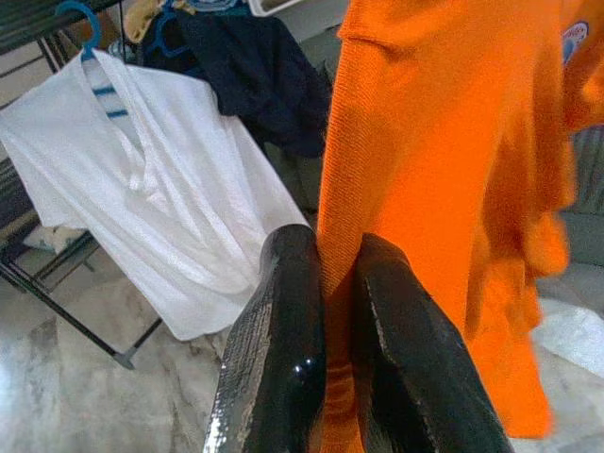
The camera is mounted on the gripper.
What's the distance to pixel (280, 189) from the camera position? The depth is 86.9 centimetres.
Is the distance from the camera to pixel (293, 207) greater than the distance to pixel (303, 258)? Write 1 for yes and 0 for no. 1
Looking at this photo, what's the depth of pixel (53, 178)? Roughly 71.8 centimetres.
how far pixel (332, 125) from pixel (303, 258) I'd say 2.6 centimetres.
